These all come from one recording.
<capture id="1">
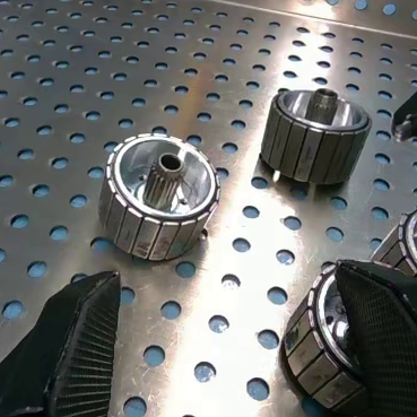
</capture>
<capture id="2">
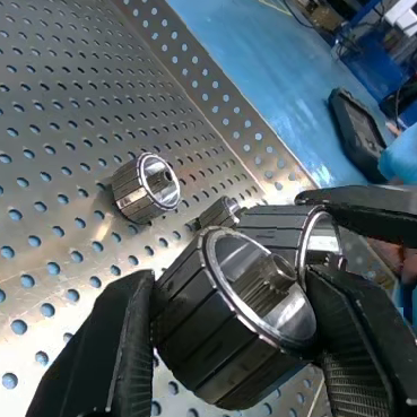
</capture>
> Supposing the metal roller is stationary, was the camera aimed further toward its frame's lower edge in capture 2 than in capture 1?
No
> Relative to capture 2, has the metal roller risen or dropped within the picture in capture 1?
Risen
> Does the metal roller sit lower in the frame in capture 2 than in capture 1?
Yes
